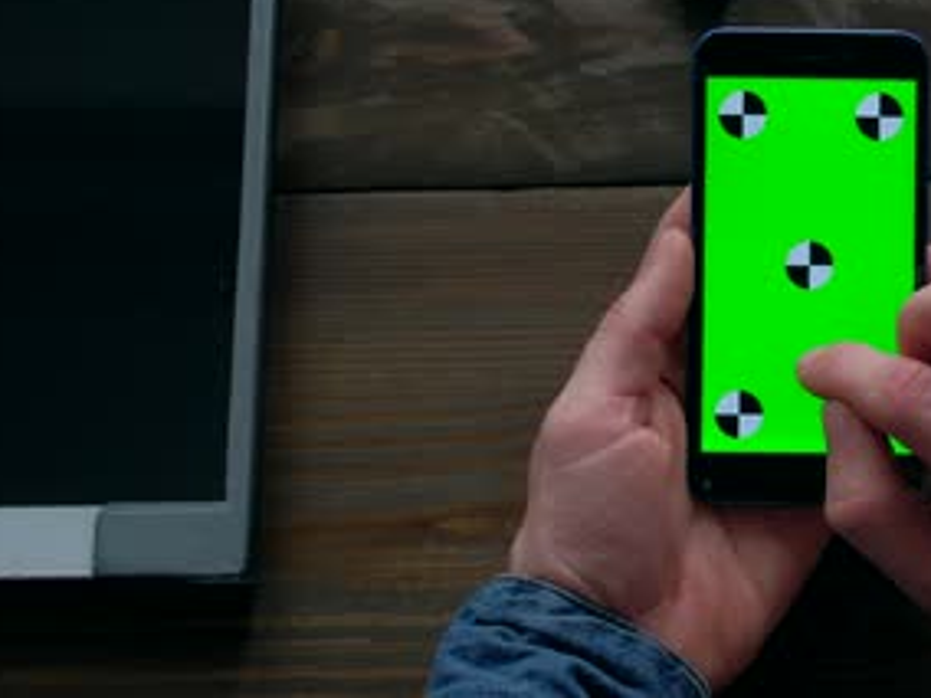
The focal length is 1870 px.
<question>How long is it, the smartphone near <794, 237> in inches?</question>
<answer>around 5.4 in</answer>
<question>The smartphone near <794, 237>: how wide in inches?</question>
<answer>I'd estimate 2.6 in.</answer>
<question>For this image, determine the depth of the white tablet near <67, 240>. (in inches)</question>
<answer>Its depth is about 21.4 in.</answer>
